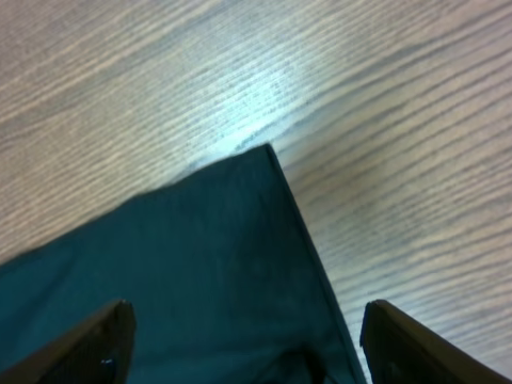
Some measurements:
gripper lateral delta to the black fabric near (200, 251): 0.04 m left
the black fabric near (200, 251) depth along approach from the gripper tips: 0.15 m
